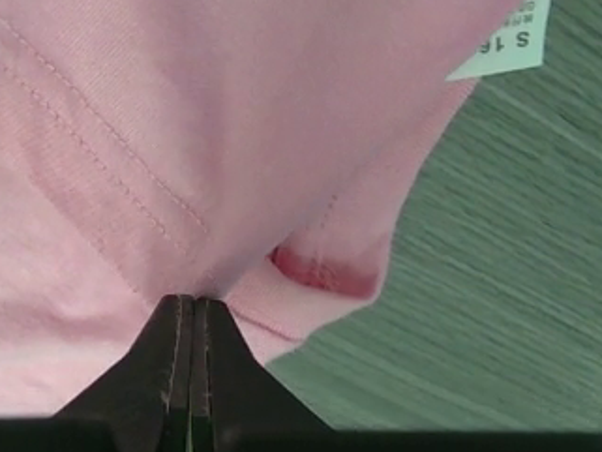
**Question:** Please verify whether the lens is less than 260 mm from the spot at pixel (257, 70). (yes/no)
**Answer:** Yes

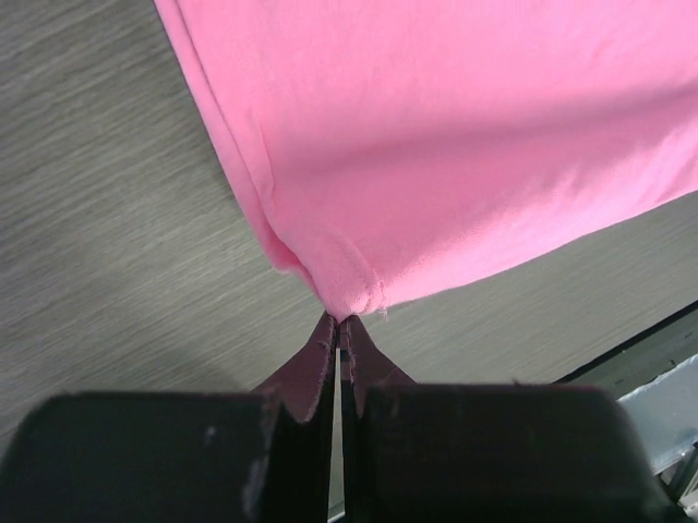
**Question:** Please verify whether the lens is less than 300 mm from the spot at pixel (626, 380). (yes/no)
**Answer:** No

